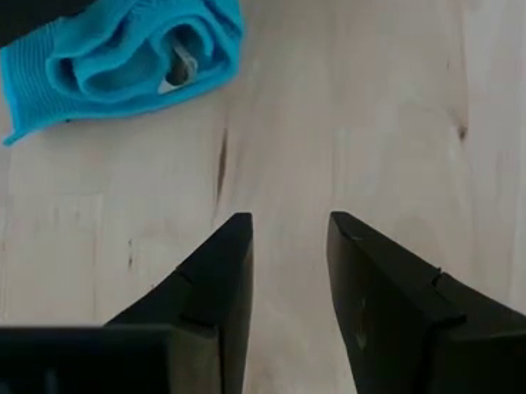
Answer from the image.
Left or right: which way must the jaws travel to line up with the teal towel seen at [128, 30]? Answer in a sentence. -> The teal towel seen at [128, 30] is positioned to the gripper's left.
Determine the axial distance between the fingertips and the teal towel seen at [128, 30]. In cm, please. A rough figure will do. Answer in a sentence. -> Along where the gripper points, the separation between its tips and the teal towel seen at [128, 30] is 7 cm.
